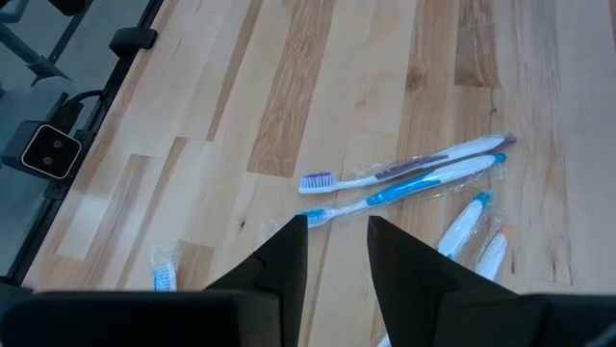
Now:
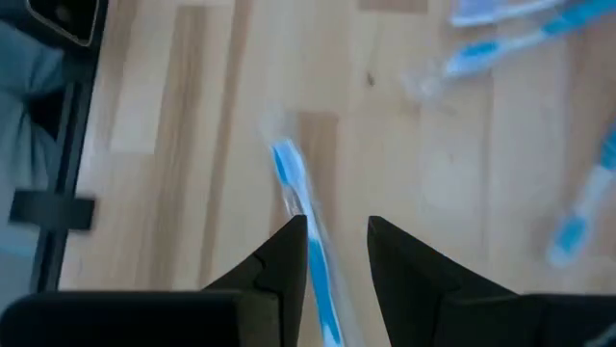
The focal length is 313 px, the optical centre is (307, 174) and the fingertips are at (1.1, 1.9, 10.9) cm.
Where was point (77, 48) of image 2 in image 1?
[56, 179]
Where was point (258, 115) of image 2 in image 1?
[159, 240]
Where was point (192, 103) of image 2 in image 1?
[119, 228]
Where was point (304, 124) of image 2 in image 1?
[190, 250]
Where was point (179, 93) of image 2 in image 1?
[113, 220]
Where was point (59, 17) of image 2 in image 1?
[44, 162]
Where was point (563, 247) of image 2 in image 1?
out of view
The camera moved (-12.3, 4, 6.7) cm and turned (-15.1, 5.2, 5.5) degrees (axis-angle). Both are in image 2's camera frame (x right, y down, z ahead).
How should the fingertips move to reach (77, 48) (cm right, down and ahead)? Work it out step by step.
In image 1: (56, 179)
Lens distortion: small
Corrected for the turn = (56, 179) rotated by (15.1, -5.2, -5.5) degrees = (-3, 120)
Disparity in x = -3 - 77 = -80 px
Pixels from centre = -3 - 307 = -310 px
Depth = (focal length * move right - pixels from centre * move ahead) / disparity = (313 * (-12.3) - (-310) * 6.7) / (-80) = (-3849.9 - (-2077)) / (-80) = -1772.9 / (-80) = 22.2 cm
Right of the camera ≈ -16.6 cm
Down from the camera ≈ -9.0 cm
From the fingertips = (right, down, depth) - fingertips = (-16.6, -9.0, 22.2) - (1.1, 1.9, 10.9) = (-17.7, -10.9, 11.3) cm
Would the fingertips close on that exact spot? no
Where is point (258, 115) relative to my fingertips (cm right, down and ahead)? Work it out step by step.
In image 1: (159, 240)
Lens distortion: small
Corrected for the turn = (159, 240) rotated by (15.1, -5.2, -5.5) degrees = (130, 173)
Disparity in x = 130 - 258 = -128 px
Pixels from centre = 130 - 307 = -177 px
Depth = (focal length * move right - pixels from centre * move ahead) / disparity = (313 * (-12.3) - (-177) * 6.7) / (-128) = (-3849.9 - (-1185.9)) / (-128) = -2664 / (-128) = 20.8 cm
Right of the camera = (x - centre x) * depth / focal length = (258 - 307) * 20.8 / 313 = -3.3 cm
Down from the camera = (y - centre y) * depth / focal length = (115 - 174) * 20.8 / 313 = -3.9 cm
From the fingertips = (right, down, depth) - fingertips = (-3.3, -3.9, 20.8) - (1.1, 1.9, 10.9) = (-4.4, -5.8, 9.9) cm
Would the fingertips close on that exact spot? no
